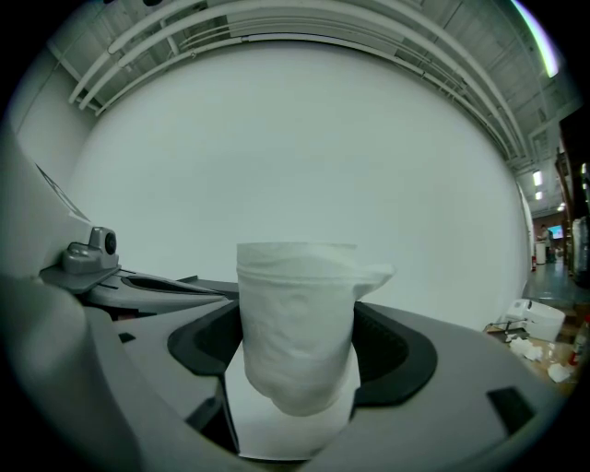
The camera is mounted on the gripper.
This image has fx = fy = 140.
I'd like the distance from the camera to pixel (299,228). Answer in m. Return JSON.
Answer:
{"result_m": 0.329}
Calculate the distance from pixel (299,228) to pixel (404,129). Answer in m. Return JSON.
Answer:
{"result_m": 0.622}
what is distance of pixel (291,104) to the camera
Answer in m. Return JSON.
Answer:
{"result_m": 0.390}
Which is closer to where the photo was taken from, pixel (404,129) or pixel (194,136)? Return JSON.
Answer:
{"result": "pixel (194,136)"}
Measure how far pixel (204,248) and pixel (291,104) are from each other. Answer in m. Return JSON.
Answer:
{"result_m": 0.549}
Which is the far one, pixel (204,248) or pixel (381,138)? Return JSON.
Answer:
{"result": "pixel (381,138)"}
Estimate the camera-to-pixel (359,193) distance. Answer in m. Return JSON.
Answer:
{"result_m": 0.351}
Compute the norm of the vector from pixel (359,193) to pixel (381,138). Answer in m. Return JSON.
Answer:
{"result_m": 0.264}
